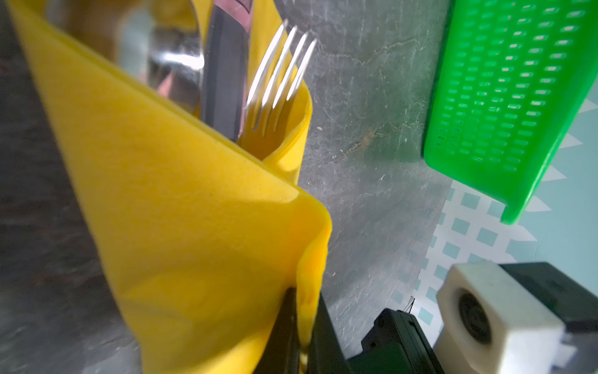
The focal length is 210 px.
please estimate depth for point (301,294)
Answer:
7.8cm or so.
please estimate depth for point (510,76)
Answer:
16.4cm or so.
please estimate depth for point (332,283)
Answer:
18.7cm or so.
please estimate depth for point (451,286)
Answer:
9.8cm or so.
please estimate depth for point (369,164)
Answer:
17.2cm or so.
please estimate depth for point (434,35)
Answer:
18.7cm or so.
